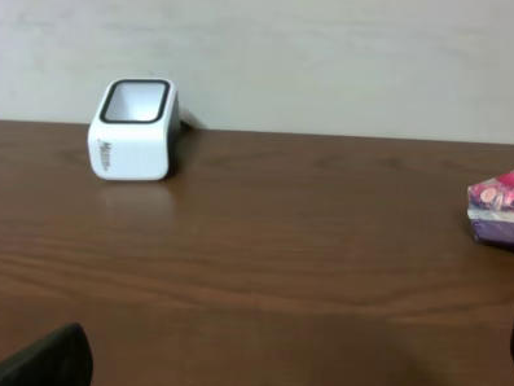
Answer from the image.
Relative to the TCP, is the scanner off to the right? Return a boolean.
False
How far forward, along the gripper's axis, is the scanner from the tips of the jaws?
The scanner: 36.0 cm.
